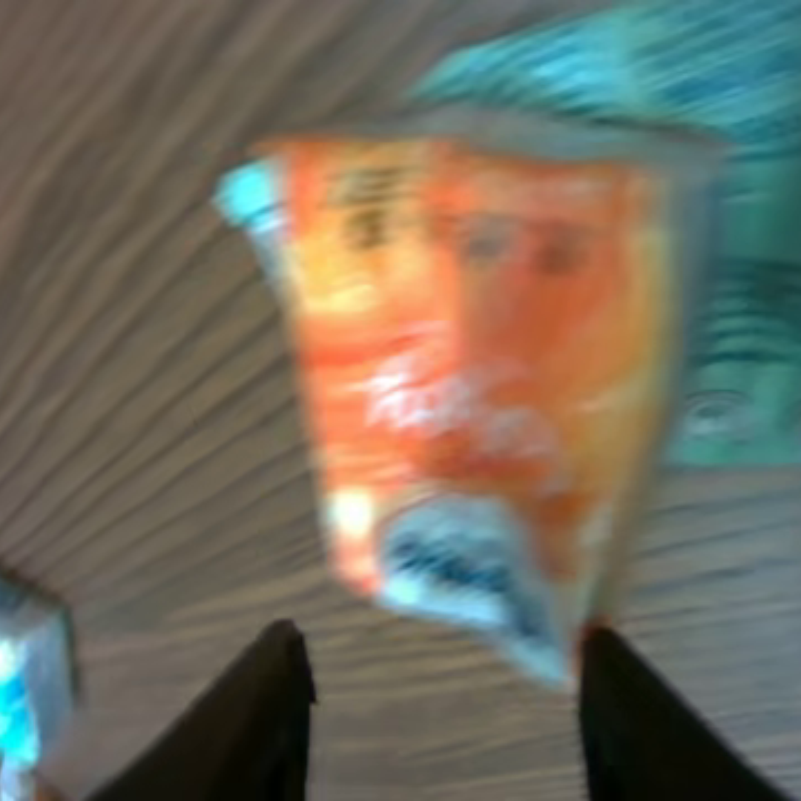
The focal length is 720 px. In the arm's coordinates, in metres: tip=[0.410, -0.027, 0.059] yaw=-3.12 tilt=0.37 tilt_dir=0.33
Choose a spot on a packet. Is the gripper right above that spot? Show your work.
Packet: at (486, 236)
Going straight down, the gripper lands at: (490, 601)
Gap right in the picture ≈ -0.003 m
Gap up in the picture ≈ 0.052 m
Picture right, in the arm's axes = (cos(yaw), sin(yaw)) = (cos(-3.12), sin(-3.12)) = (-1.000, -0.022)
Picture up, in the arm's axes = (-sin(yaw), cos(yaw)) = (0.022, -1.000)
Move = gap right × picture right + gap up × picture up = -0.003 × (-1.000, -0.022) + 0.052 × (0.022, -1.000) = (0.004, -0.052) m
Target = tip + move = (0.410, -0.027) + (0.004, -0.052) = (0.414, -0.079) m
Distance to move = √(0.004² + (-0.052)²) = 0.052 m
Lined up (within 0.02 m)? 0.052 ≥ 0.02, so no
